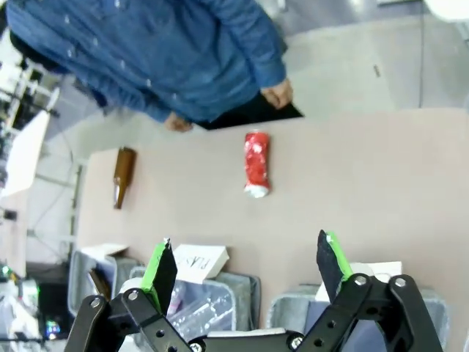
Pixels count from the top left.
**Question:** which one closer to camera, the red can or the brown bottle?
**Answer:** Between the red can and the brown bottle, the one more in the foreground is the red can.

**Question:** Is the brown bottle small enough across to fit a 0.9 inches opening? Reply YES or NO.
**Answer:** NO

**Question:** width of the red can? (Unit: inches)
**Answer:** The width across the red can works out to 1.7 inches.

